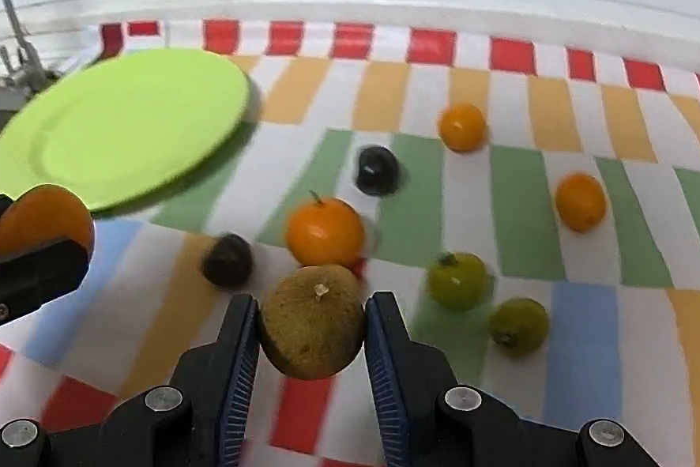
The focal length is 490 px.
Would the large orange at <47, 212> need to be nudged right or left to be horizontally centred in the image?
right

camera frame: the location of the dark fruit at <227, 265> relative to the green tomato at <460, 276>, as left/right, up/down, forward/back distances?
left by 11.0 cm / up by 0.1 cm / forward by 2.4 cm

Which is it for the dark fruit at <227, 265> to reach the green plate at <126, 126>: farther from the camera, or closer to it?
farther

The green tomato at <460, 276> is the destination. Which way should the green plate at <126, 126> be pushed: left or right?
right

